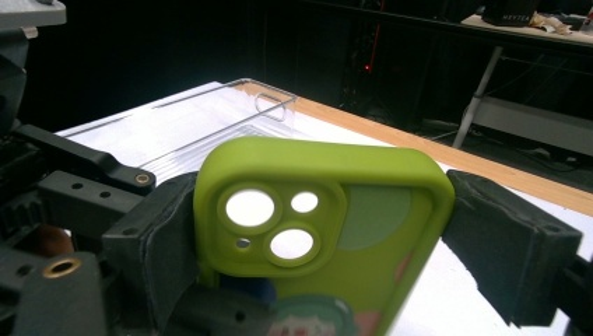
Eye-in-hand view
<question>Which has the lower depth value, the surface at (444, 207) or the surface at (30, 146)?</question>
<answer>the surface at (444, 207)</answer>
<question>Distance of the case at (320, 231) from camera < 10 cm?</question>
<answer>yep</answer>
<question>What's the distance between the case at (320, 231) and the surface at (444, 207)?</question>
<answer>3 cm</answer>
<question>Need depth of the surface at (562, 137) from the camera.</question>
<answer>140 cm</answer>
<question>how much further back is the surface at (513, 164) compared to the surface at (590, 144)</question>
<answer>33 cm</answer>
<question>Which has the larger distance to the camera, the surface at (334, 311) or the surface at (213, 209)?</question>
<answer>the surface at (334, 311)</answer>
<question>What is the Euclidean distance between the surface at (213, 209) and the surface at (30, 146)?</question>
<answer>9 cm</answer>
